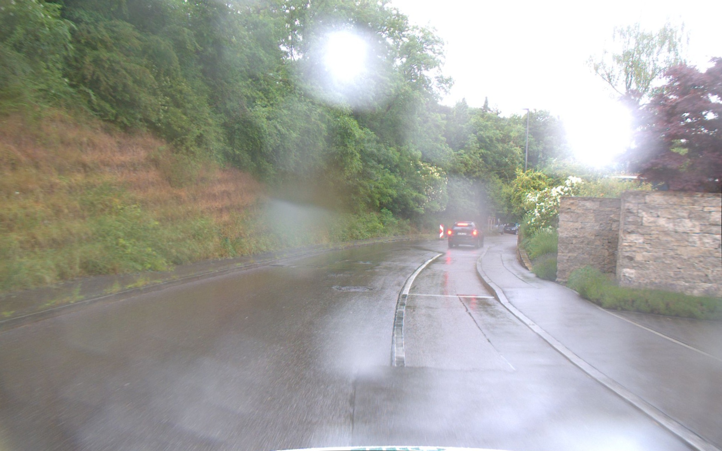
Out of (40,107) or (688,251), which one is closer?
(688,251)

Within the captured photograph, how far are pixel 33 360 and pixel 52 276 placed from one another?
2.07 meters

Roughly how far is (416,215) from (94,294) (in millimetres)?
45829

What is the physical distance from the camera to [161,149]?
18553 mm

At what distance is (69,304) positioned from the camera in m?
9.46

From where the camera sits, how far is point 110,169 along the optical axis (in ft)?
53.9

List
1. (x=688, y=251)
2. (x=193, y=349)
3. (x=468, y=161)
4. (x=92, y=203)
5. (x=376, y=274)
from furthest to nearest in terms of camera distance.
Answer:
(x=468, y=161)
(x=376, y=274)
(x=92, y=203)
(x=688, y=251)
(x=193, y=349)

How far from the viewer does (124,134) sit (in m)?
18.0

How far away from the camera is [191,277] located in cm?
1419

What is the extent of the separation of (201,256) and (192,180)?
3053mm

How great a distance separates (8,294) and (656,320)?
1025 cm

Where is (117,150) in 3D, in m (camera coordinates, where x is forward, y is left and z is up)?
(17.17, 7.06, 1.91)

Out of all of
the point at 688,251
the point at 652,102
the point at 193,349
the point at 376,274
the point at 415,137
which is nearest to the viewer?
the point at 193,349

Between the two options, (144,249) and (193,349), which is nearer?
(193,349)

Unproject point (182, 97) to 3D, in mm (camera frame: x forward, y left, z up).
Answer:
(20776, 6292, 4067)

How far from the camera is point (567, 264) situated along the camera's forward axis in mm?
15280

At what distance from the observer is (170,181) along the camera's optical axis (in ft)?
64.4

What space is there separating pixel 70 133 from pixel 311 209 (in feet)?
62.7

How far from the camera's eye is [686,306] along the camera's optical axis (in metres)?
10.3

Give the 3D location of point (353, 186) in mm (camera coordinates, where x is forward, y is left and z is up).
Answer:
(41628, 936, 2327)

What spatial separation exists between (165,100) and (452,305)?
12736 mm

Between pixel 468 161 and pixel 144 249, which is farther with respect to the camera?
pixel 468 161

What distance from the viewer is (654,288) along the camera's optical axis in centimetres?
1082
